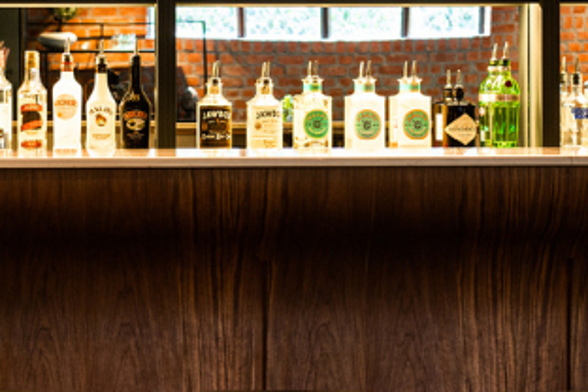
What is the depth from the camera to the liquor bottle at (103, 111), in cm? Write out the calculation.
Edge pixels: (102, 53), (101, 156)
Physical span across the view ~ 28.0 cm
Span in the image = sqrt((102 - 101)**2 + (156 - 53)**2) = 103 px
Focal length ~ 1450 px
Depth = focal length * physical span / span in the image = 1450 * 28.0 / 103 = 394.2 cm
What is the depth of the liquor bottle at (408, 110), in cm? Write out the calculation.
Edge pixels: (409, 62), (411, 148)
Physical span across the view ~ 24.6 cm
Span in the image = sqrt((411 - 409)**2 + (148 - 62)**2) = 86 px
Depth = focal length * physical span / span in the image = 1450 * 24.6 / 86 = 414.8 cm
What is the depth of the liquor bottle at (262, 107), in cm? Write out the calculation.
Edge pixels: (266, 61), (264, 153)
Physical span across the view ~ 24.1 cm
Span in the image = sqrt((266 - 264)**2 + (153 - 61)**2) = 92 px
Depth = focal length * physical span / span in the image = 1450 * 24.1 / 92 = 379.8 cm
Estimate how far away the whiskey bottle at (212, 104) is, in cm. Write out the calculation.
Edge pixels: (214, 62), (214, 148)
Physical span across the view ~ 23.5 cm
Span in the image = 148 - 62 = 86 px
Depth = focal length * physical span / span in the image = 1450 * 23.5 / 86 = 396.2 cm
